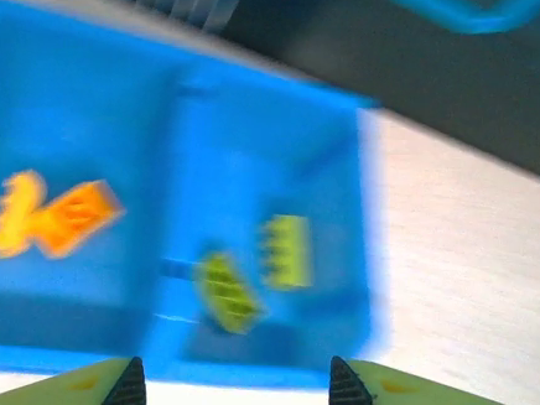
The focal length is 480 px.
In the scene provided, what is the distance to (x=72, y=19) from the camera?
1.087ft

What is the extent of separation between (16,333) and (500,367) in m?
0.490

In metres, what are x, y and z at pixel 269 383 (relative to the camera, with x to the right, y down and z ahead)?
(-0.001, 0.138, 0.368)

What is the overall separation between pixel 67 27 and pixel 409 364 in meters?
0.432

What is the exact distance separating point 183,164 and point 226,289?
125 millimetres

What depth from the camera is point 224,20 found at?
0.506 meters

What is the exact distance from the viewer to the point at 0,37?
1.037 ft

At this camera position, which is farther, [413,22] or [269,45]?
[269,45]

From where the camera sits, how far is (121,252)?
39.7cm

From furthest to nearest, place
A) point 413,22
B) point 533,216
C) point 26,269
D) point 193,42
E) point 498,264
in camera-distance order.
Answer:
point 533,216 → point 498,264 → point 193,42 → point 413,22 → point 26,269

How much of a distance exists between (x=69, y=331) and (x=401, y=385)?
339 millimetres

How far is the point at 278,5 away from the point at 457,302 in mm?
371

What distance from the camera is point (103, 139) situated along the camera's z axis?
0.421m

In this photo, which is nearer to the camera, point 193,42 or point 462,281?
point 193,42

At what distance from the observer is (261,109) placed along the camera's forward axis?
42.1 centimetres

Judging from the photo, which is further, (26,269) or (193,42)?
(193,42)

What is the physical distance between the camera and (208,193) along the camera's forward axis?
45.3 cm

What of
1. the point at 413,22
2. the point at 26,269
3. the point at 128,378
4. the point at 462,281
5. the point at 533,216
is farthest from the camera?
the point at 533,216

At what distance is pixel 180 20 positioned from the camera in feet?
1.675

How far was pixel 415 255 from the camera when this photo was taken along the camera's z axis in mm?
544

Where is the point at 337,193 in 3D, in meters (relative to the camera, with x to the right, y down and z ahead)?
(0.059, -0.008, 0.431)

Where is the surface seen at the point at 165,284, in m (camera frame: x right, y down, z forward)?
(-0.065, 0.051, 0.297)

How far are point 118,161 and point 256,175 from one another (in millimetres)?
137
